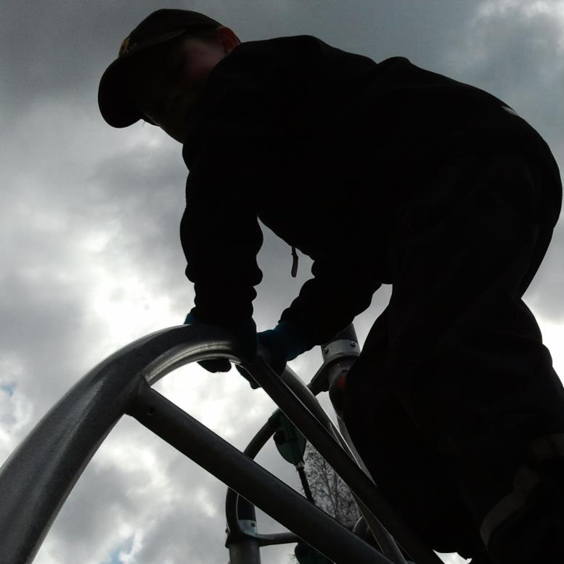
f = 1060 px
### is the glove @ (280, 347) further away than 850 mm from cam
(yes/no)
yes

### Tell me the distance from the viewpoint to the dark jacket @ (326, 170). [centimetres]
That's 121.2 cm.

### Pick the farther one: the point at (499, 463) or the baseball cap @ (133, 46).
The baseball cap @ (133, 46), it's more distant.

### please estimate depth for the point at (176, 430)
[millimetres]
862 mm.

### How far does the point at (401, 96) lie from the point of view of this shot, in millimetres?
Roughly 1193 mm from the viewpoint.

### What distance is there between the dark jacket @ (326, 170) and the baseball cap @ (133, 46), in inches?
It's about 12.8 in.

